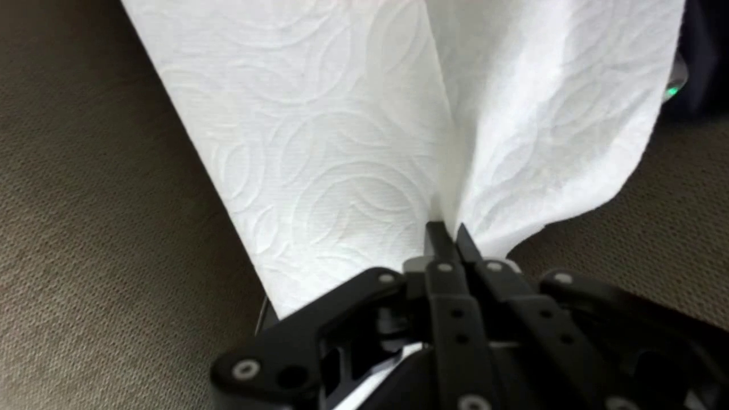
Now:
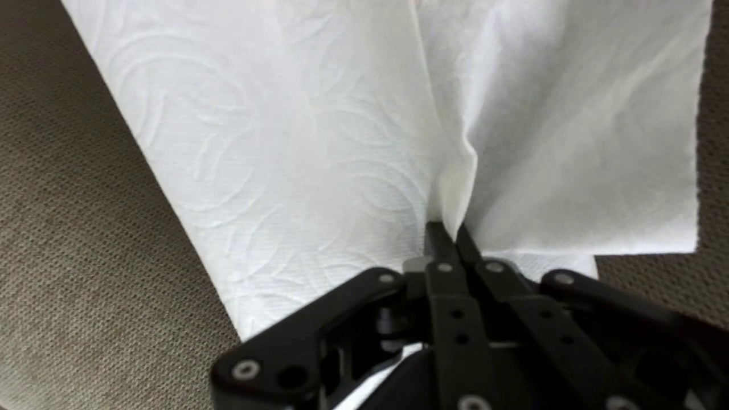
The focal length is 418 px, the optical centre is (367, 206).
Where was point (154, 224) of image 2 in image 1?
[139, 281]
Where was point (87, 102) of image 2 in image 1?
[93, 164]
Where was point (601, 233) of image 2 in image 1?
hidden
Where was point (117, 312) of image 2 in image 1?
[95, 355]
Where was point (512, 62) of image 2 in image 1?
hidden
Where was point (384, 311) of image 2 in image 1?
on the gripper
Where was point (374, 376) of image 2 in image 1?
moved
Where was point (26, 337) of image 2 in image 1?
[9, 367]
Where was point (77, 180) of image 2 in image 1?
[76, 236]
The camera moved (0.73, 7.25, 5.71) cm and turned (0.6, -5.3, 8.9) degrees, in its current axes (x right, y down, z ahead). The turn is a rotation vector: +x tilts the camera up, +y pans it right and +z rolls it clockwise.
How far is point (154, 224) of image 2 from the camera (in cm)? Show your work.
Same point in image 1: (139, 281)
Lens distortion: small
Corrected for the turn = (139, 281) rotated by (-0.6, 5.3, -8.9) degrees = (200, 312)
Shift in y = 312 - 224 = 88 px
Pixels from centre = 312 - 206 = 106 px
Depth = (focal length * move down - pixels from centre * move ahead) / shift = (418 * 7.25 - 106 * 5.71) / 88 = (3030.5 - 605.26) / 88 = 2425.24 / 88 = 27.6 cm
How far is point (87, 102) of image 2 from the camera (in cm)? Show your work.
Same point in image 1: (93, 164)
Lens distortion: small
Corrected for the turn = (93, 164) rotated by (-0.6, 5.3, -8.9) degrees = (143, 208)
Shift in y = 208 - 102 = 106 px
Pixels from centre = 208 - 206 = 2 px
Depth = (focal length * move down - pixels from centre * move ahead) / shift = (418 * 7.25 - 2 * 5.71) / 106 = (3030.5 - 11.42) / 106 = 3019.08 / 106 = 28.5 cm
